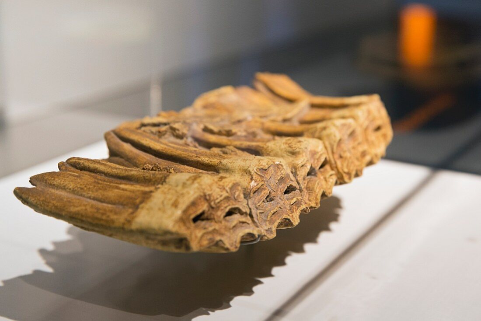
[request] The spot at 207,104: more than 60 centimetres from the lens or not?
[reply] Yes.
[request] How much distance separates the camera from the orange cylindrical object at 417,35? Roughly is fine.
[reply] The depth is 111 centimetres.
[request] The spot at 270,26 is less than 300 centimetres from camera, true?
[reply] Yes.
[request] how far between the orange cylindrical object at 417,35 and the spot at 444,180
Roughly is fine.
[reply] roughly 26 centimetres
